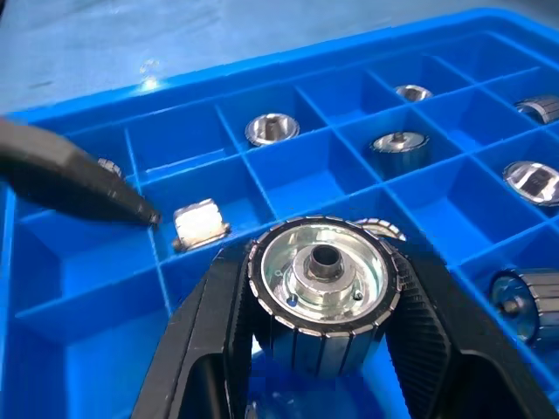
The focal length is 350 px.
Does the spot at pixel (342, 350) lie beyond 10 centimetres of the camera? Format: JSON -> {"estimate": false}
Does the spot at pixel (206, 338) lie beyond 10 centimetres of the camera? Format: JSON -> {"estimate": false}
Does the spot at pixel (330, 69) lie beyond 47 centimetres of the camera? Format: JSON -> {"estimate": false}
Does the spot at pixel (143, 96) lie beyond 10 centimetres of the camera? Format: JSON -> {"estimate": true}
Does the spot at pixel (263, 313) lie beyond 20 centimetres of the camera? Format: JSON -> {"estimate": false}
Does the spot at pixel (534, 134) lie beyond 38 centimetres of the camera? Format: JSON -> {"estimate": false}
